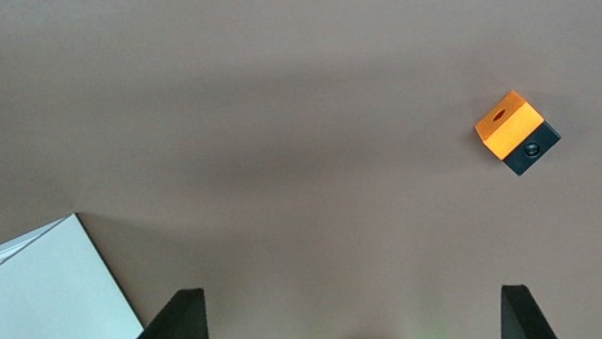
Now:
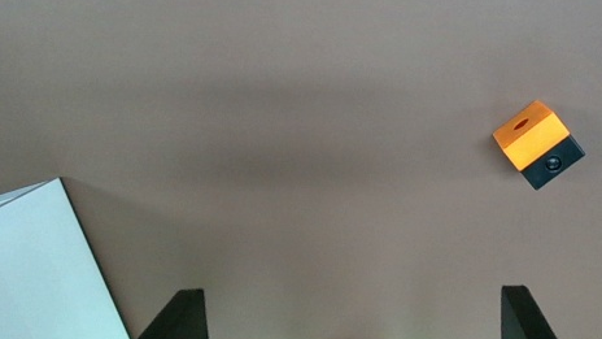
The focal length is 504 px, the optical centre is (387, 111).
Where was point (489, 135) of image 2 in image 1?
[471, 128]
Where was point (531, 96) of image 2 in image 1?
[506, 87]
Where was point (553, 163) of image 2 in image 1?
[532, 148]
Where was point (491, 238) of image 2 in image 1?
[485, 224]
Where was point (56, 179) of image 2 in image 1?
[72, 215]
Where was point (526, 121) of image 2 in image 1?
[503, 112]
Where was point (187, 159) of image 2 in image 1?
[191, 181]
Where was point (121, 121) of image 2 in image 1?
[125, 153]
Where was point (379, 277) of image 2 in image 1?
[384, 271]
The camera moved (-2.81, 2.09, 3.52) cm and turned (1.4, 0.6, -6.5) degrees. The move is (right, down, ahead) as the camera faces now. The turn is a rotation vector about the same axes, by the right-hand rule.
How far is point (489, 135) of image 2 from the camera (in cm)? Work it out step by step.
Same point in image 1: (471, 128)
Lens distortion: small
Without the rotation = (471, 128) rotated by (-1.4, -0.6, 6.5) degrees = (463, 149)
Shift in x = 463 - 489 = -26 px
Pixels from centre = 463 - 387 = 76 px
Depth = (focal length · move right - pixels from centre · move ahead) / shift = (504 · (-2.81) - 76 · 3.52) / (-26) = (-1416.24 - 267.52) / (-26) = -1683.76 / (-26) = 64.8 cm
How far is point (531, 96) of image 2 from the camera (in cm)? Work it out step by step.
Same point in image 1: (506, 87)
Lens distortion: small
Without the rotation = (506, 87) rotated by (-1.4, -0.6, 6.5) degrees = (502, 113)
Shift in x = 502 - 531 = -29 px
Pixels from centre = 502 - 387 = 115 px
Depth = (focal length · move right - pixels from centre · move ahead) / shift = (504 · (-2.81) - 115 · 3.52) / (-29) = (-1416.24 - 404.8) / (-29) = -1821.04 / (-29) = 62.8 cm
